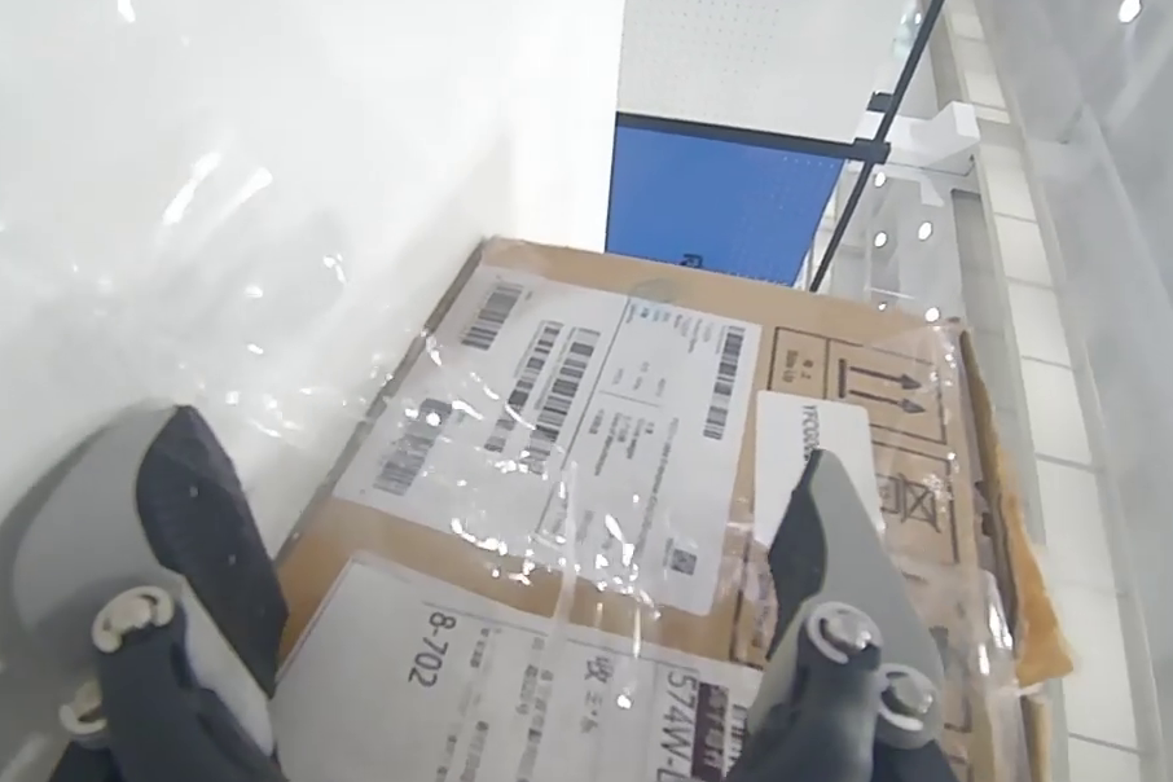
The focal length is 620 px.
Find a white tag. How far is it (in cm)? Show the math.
Pixel: (559, 427)
Edge pixels: (402, 382), (735, 471)
Apparent size = √((735 − 402)² + (471 − 382)²) = 345 px
Actual size ≈ 9.5 cm
Distance from the camera = focal length × actual size / apparent size = 620 × 9.5 / 345 = 17.1 cm
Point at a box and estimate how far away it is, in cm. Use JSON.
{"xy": [548, 488], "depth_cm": 15.9}
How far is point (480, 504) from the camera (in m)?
0.16
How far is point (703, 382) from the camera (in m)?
0.18
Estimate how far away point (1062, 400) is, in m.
4.87
